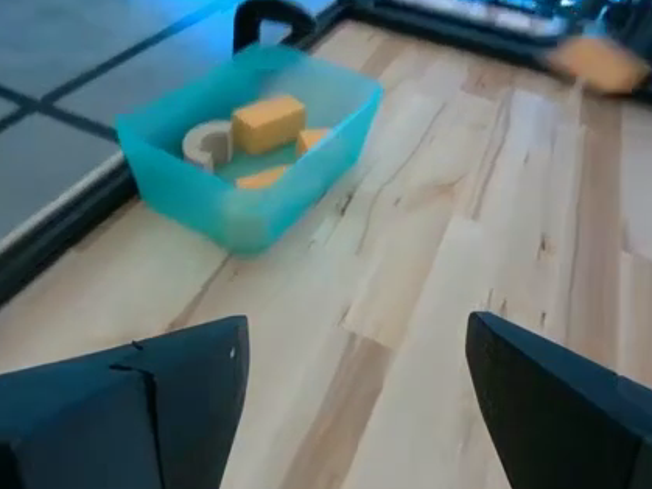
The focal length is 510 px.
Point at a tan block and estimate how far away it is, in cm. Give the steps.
Location: (268, 122)
Opposite edges: (260, 102), (277, 146)
Size in the image = √((277 − 260)² + (146 − 102)²) = 47 px
Real size ≈ 4.0 cm
Distance from the camera = focal length × real size / size in the image = 510 × 4.0 / 47 = 43.4 cm
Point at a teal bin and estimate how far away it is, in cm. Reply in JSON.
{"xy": [243, 218], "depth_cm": 32.1}
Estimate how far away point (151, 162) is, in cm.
33.5
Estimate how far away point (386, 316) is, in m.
0.330
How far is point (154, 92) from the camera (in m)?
2.094
